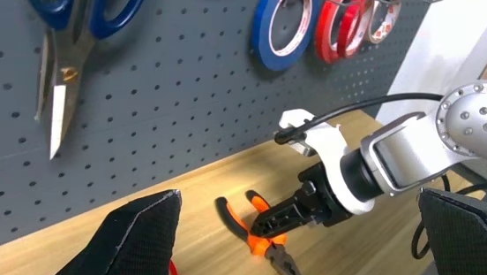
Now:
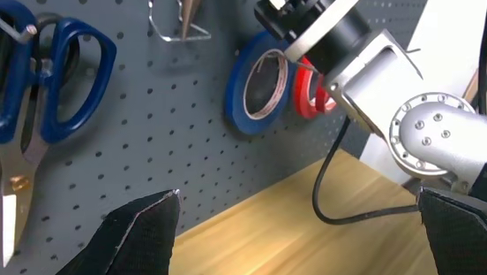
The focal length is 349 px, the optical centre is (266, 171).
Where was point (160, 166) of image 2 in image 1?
[186, 93]
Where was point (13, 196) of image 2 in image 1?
[63, 87]
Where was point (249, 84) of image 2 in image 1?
[275, 18]
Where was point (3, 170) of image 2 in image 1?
[56, 59]
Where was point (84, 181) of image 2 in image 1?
[119, 94]
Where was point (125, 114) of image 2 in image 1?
[160, 31]
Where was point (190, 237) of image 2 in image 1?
[209, 170]
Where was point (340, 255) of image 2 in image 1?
hidden
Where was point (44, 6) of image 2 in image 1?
out of view
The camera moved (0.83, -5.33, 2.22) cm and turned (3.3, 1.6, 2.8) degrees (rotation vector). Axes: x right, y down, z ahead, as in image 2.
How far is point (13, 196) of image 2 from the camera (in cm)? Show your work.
Match in image 1: (63, 87)
Lens distortion: small
Without the rotation = (63, 87) rotated by (-3.3, -1.6, -2.8) degrees = (49, 117)
Disparity in y = 117 - 196 = -79 px
Pixels from centre = 117 - 171 = -54 px
Depth = (focal length * move down - pixels from centre * move ahead) / disparity = (349 * (-5.33) - (-54) * 2.22) / (-79) = (-1860.17 - (-119.88)) / (-79) = -1740.29 / (-79) = 22.0 cm
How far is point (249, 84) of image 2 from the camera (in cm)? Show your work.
Match in image 1: (275, 18)
Lens distortion: small
Without the rotation = (275, 18) rotated by (-3.3, -1.6, -2.8) degrees = (258, 41)
Disparity in y = 41 - 84 = -43 px
Pixels from centre = 41 - 171 = -130 px
Depth = (focal length * move down - pixels from centre * move ahead) / disparity = (349 * (-5.33) - (-130) * 2.22) / (-43) = (-1860.17 - (-288.6)) / (-43) = -1571.57 / (-43) = 36.5 cm
